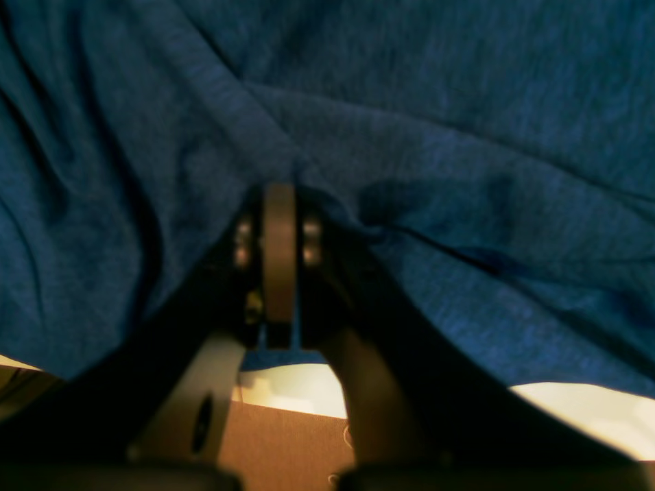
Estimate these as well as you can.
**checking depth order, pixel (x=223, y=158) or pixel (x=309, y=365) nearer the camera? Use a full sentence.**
Between pixel (x=223, y=158) and pixel (x=309, y=365), the one more in the foreground is pixel (x=223, y=158).

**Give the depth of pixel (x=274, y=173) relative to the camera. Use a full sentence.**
Seen from the camera, pixel (x=274, y=173) lies at a depth of 11.6 cm.

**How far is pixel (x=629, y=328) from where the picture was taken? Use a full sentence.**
Looking through the camera, pixel (x=629, y=328) is about 13.1 cm away.

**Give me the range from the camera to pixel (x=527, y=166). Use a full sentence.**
The distance from the camera to pixel (x=527, y=166) is 11.5 cm.

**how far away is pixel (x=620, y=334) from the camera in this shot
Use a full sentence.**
The scene depth at pixel (x=620, y=334) is 13.2 cm.

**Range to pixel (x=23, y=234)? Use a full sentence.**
Pixel (x=23, y=234) is at a depth of 14.0 cm.

